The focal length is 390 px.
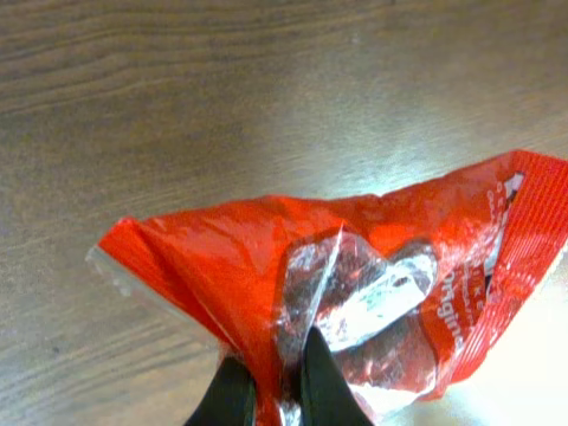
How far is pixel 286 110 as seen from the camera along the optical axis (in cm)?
22.2

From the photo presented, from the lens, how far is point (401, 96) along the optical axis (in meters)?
0.25

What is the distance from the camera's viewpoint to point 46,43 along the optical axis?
0.567 feet

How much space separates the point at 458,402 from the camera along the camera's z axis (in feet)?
1.16

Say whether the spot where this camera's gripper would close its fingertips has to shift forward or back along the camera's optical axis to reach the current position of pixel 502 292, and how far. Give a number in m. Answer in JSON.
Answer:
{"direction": "forward", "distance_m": 0.030}

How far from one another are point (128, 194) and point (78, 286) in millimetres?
57

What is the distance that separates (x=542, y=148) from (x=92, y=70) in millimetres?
324

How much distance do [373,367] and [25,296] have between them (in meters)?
0.18

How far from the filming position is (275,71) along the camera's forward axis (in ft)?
0.70

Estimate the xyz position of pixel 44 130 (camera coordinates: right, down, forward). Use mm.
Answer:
(-114, -39, 181)

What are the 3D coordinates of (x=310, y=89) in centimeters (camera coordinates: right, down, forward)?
(1.5, -7.2, 22.4)

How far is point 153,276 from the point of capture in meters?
0.08

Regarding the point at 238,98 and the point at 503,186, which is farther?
the point at 238,98

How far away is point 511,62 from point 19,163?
315mm

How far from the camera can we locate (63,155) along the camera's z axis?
0.613ft

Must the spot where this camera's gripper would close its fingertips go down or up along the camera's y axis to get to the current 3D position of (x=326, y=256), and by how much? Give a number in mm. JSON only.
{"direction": "up", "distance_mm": 24}

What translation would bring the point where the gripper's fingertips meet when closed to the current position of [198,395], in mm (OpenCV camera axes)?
(-55, 86, 155)

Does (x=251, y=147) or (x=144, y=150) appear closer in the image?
(x=144, y=150)

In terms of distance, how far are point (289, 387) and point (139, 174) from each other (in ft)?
0.52

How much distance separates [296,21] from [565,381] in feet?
1.51

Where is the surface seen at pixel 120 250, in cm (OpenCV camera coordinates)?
(-3.3, 0.8, 7.8)

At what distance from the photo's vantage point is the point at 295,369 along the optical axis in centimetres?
7.6

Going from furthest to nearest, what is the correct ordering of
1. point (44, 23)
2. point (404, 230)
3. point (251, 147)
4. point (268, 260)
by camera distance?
point (251, 147) > point (44, 23) > point (404, 230) > point (268, 260)

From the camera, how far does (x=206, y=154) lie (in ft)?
0.69

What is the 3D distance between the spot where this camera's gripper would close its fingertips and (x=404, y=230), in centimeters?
4.9

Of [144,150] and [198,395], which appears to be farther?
[198,395]

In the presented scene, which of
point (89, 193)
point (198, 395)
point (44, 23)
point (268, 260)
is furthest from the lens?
point (198, 395)
